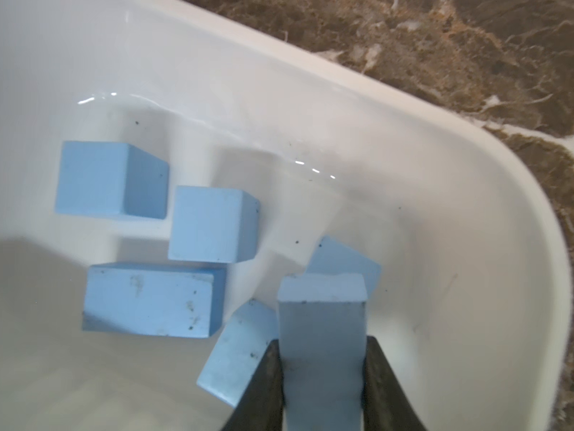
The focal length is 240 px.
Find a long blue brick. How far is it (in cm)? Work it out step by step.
Location: (323, 325)
Edge pixels: (280, 352), (365, 352)
Span in the image = 365 - 280 = 85 px
Physical span: about 2.7 cm
Distance = focal length * physical span / span in the image = 240 * 2.7 / 85 = 7.6 cm
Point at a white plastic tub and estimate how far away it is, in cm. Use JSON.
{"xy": [155, 75], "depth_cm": 11.7}
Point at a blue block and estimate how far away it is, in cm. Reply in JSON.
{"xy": [112, 178], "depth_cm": 10.5}
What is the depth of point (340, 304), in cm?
7.4
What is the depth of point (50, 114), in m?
0.138
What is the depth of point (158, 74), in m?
0.115
